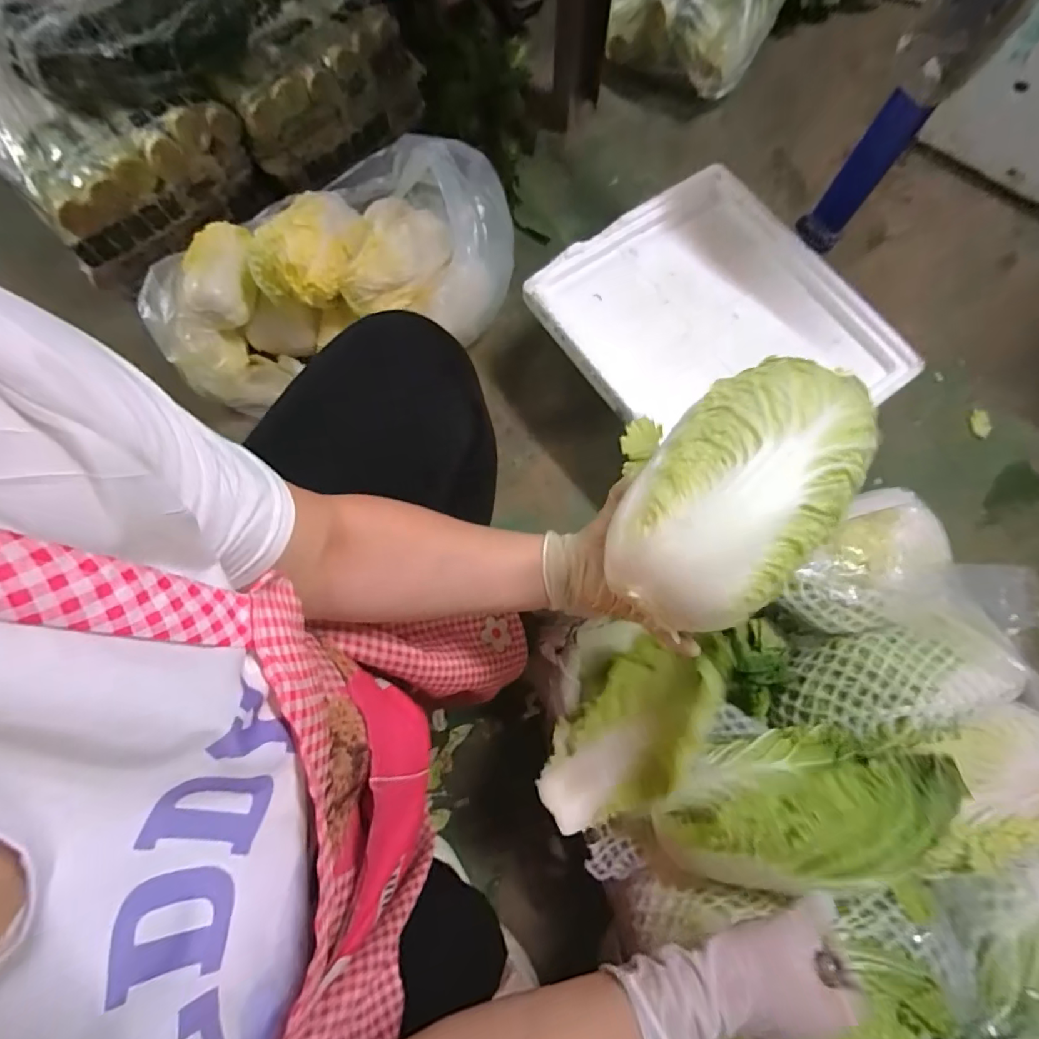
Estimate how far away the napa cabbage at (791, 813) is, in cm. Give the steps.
Endpoints: (672, 790), (938, 843)
True size ≈ 24.8 cm
Apparent size = √((938 − 672)² + (843 − 790)²) = 271 px
Focal length ≈ 500 px
Distance = focal length × true size ÷ apparent size = 500 × 24.8 ÷ 271 = 45.8 cm
